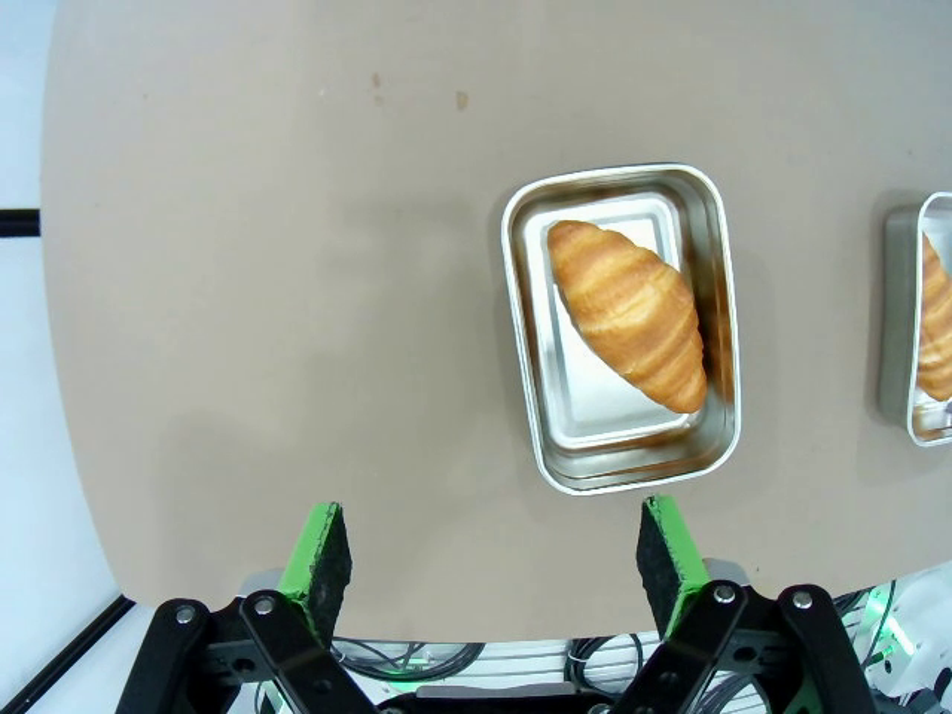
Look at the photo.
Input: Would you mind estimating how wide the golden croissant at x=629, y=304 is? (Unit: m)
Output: The estimated width of the golden croissant at x=629, y=304 is 0.067 metres.
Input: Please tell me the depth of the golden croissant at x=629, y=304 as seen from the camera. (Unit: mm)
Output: The distance between the lens and the golden croissant at x=629, y=304 is 293 millimetres.
